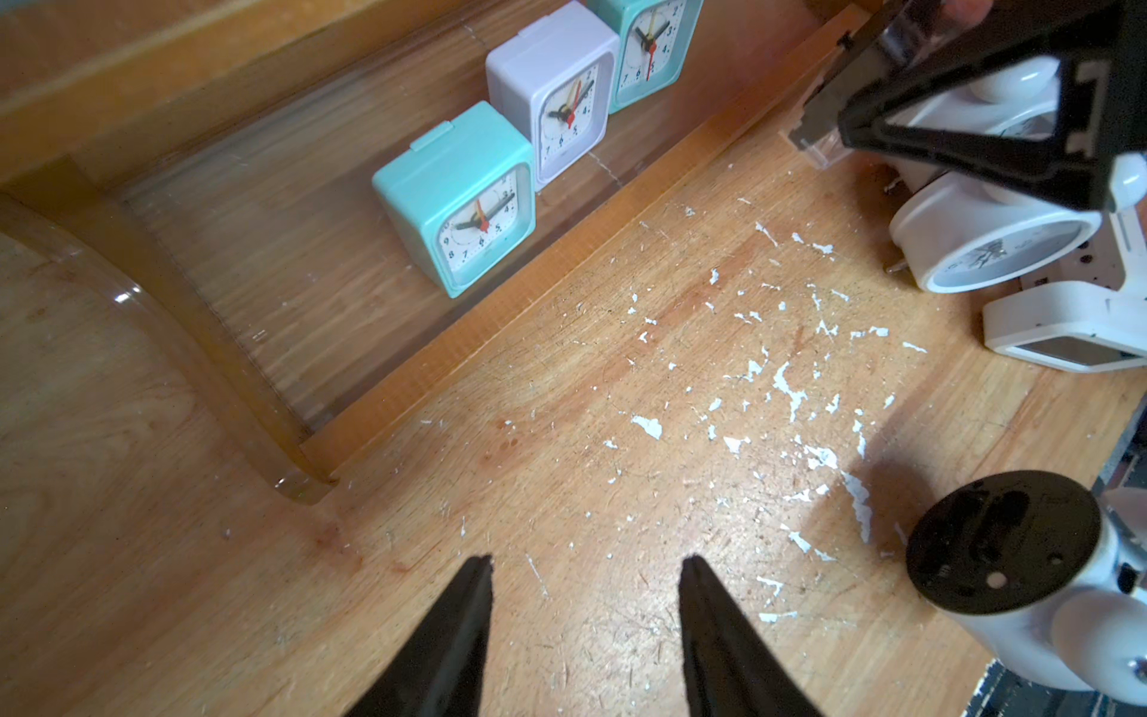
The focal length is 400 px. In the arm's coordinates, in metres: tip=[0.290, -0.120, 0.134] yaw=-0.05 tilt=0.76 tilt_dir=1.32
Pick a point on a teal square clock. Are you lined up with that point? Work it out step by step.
Teal square clock: pixel (456, 187)
Going straight down, the gripper lands at: (538, 516)
Offset right in the picture ≈ -0.042 m
Offset up in the picture ≈ 0.121 m
Picture right, in the arm's axes = (cos(yaw), sin(yaw)) = (cos(-0.05), sin(-0.05)) = (0.999, -0.050)
Picture up, in the arm's axes = (-sin(yaw), cos(yaw)) = (0.050, 0.999)
Move = offset right × picture right + offset up × picture up = -0.042 × (0.999, -0.050) + 0.121 × (0.050, 0.999) = (-0.036, 0.123) m
Target = tip + move = (0.290, -0.120) + (-0.036, 0.123) = (0.254, 0.003) m
Length of the move = √((-0.036)² + 0.123²) = 0.128 m
Lined up (within 0.02 m)? 0.128 ≥ 0.02, so no
